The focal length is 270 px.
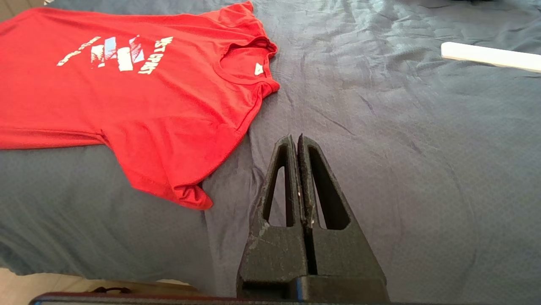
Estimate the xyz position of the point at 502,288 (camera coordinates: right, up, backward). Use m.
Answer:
(0.223, -0.131, -0.263)

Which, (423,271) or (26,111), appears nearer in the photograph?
(423,271)

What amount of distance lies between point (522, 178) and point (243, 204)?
0.313 metres

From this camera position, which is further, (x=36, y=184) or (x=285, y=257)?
(x=36, y=184)

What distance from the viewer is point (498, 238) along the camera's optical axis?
27.4cm

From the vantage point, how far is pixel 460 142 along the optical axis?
33.6cm

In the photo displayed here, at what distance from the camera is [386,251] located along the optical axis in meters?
0.279

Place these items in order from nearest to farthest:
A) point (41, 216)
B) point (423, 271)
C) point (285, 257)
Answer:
1. point (285, 257)
2. point (423, 271)
3. point (41, 216)

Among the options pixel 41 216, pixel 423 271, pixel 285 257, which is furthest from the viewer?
pixel 41 216

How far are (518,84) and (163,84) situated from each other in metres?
0.560

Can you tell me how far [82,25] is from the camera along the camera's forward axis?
2.012 feet

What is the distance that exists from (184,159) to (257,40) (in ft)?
1.068

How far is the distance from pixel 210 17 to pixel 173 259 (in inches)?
20.95

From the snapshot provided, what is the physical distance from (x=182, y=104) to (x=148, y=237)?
18.5cm

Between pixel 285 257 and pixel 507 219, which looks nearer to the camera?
pixel 285 257

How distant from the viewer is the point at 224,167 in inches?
12.92

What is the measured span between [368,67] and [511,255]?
33.4 cm

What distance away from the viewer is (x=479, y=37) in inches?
21.88

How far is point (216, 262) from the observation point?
33.3 cm

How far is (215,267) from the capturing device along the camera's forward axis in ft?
1.108

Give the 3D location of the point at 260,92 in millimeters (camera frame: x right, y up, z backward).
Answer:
(-16, 87, -388)

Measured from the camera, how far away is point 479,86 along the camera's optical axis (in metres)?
0.421

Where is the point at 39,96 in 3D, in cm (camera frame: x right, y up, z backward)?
(-35.7, 8.8, -41.6)
